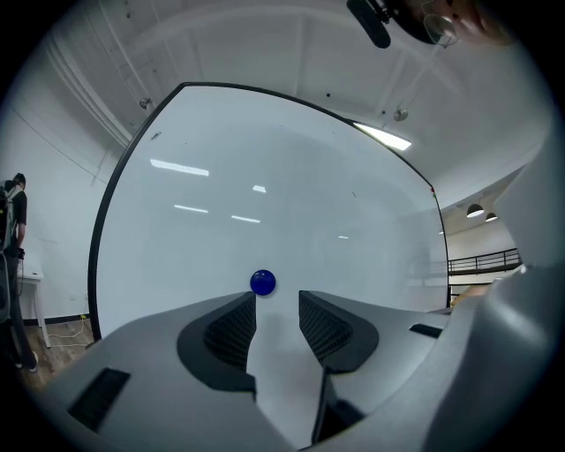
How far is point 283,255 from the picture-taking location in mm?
164

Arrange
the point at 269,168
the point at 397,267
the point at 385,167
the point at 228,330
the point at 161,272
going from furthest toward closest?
the point at 385,167, the point at 397,267, the point at 269,168, the point at 161,272, the point at 228,330

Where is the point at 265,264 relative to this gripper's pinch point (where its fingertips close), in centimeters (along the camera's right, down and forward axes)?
(-2.8, -0.7, 4.5)

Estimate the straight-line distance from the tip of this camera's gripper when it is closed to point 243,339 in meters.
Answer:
0.058

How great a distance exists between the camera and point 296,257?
0.552ft

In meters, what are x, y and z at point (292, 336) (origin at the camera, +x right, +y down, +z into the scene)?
(0.013, 0.141, 0.140)

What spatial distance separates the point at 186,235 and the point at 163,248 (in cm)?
3.3

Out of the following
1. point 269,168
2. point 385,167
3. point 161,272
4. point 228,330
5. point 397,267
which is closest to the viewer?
point 228,330

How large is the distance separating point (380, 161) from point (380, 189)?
4.47 inches

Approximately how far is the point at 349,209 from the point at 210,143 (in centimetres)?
25.2

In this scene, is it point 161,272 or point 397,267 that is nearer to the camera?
point 161,272

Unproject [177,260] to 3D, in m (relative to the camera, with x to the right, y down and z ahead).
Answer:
(-0.120, 0.040, 0.126)

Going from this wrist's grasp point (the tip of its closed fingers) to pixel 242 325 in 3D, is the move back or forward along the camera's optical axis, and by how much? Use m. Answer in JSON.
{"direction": "back", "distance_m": 0.027}

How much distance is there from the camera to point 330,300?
8.8 cm

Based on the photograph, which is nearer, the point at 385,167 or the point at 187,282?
the point at 187,282

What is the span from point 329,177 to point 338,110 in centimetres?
236.8

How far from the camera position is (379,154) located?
0.318m

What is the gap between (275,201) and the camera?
7.06 inches

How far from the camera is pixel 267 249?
16.0 cm

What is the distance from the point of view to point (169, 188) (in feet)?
0.463

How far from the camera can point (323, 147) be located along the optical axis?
0.787ft

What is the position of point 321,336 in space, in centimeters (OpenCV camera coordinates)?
(2.7, 7.5, 7.3)

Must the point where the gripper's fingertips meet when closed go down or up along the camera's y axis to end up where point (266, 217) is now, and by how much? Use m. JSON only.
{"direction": "up", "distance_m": 0.064}

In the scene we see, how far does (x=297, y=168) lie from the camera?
0.206 m

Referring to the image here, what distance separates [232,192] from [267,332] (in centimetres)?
18.0

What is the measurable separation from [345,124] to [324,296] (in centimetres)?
42.4

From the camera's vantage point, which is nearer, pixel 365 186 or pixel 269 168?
pixel 269 168
